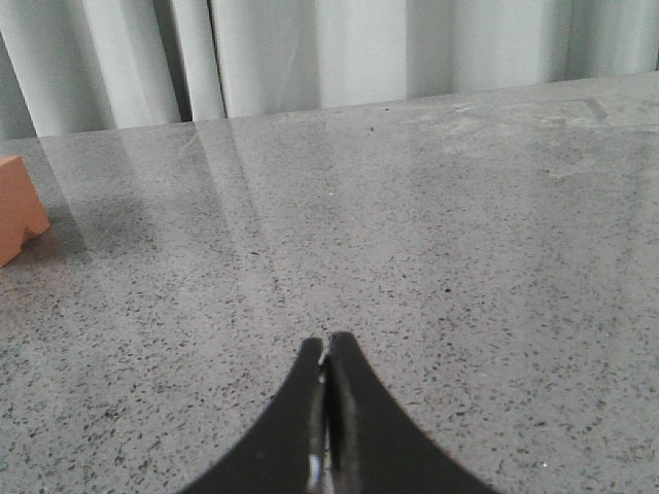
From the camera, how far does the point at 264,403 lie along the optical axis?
215 mm

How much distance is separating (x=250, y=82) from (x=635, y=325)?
51.1cm

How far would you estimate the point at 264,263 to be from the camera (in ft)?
1.034

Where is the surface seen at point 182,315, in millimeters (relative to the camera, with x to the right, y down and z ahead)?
(-78, 44, 276)

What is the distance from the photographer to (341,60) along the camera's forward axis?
0.616 m

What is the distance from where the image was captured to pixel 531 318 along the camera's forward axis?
0.243 m

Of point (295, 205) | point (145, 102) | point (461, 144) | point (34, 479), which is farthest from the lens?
point (145, 102)

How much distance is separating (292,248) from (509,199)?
0.156 meters

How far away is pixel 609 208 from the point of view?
328 mm

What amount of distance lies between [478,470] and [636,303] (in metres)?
0.126

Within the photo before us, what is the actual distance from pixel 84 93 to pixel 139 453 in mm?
599

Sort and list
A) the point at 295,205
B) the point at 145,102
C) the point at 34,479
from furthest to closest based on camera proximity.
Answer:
the point at 145,102
the point at 295,205
the point at 34,479

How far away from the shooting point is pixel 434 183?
0.394 meters

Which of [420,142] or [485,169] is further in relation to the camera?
[420,142]

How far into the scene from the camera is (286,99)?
645mm

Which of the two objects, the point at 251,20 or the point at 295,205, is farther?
the point at 251,20

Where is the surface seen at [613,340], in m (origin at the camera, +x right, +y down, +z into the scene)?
(0.126, 0.046, 0.225)

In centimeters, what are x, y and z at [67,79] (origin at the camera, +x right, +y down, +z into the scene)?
(-33.2, -19.9, 65.6)

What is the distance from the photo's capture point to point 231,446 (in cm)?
19.8

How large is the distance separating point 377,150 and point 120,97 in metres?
0.366

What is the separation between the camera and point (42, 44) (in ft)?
2.053

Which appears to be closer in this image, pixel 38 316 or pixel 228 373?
pixel 228 373

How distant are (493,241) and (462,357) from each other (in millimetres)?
105
